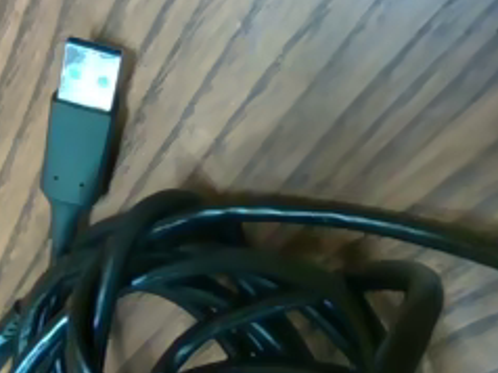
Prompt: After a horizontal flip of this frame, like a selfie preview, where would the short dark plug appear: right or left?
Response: Right.

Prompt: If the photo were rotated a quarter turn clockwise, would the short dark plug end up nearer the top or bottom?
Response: Top.

